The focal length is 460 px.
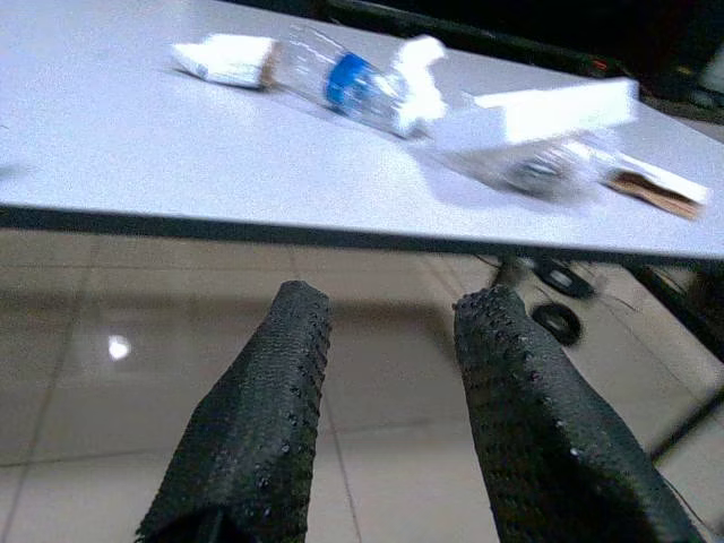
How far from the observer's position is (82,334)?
989 mm

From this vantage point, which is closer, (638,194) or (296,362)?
(296,362)

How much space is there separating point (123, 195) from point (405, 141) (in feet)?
0.787

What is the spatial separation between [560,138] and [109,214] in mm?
298

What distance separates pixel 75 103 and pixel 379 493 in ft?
2.576

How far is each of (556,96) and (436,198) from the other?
11.0cm

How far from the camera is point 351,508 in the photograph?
0.816m

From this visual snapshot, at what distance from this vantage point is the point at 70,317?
1023 mm

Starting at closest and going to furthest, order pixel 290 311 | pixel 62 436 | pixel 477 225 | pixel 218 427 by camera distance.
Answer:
pixel 218 427
pixel 290 311
pixel 477 225
pixel 62 436

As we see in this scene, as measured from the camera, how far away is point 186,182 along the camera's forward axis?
26.5cm

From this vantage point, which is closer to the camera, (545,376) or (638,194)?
(545,376)

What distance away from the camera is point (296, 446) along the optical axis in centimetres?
6.1

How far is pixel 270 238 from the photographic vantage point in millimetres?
253

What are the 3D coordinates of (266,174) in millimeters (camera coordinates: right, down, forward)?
(-62, -61, 296)

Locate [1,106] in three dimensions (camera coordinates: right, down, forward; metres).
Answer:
(-0.230, -0.103, 0.291)

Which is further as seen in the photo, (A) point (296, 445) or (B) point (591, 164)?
(B) point (591, 164)

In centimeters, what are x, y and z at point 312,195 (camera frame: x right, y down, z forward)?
(-3.1, -4.6, 28.7)

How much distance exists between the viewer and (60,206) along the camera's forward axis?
0.221 m

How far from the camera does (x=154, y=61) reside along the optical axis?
0.428 meters

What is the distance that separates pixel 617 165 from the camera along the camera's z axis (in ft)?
1.228

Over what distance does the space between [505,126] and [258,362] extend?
0.974 ft

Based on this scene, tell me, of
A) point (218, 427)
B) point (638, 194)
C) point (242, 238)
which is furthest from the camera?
point (638, 194)

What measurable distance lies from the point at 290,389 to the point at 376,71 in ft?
1.292
